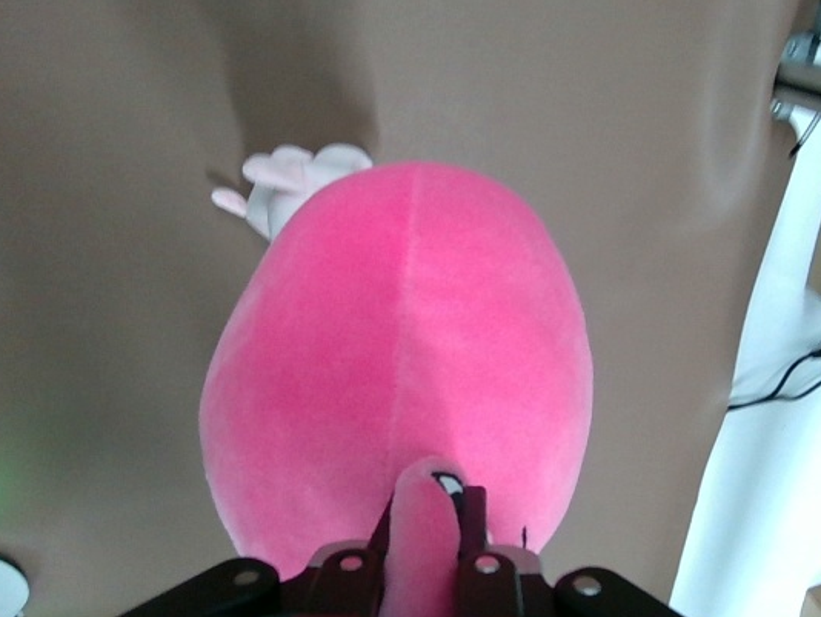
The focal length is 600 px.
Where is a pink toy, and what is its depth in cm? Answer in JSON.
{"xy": [403, 337], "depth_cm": 17.1}
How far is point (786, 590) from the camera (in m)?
1.220
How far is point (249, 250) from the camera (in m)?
0.581
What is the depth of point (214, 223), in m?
0.560
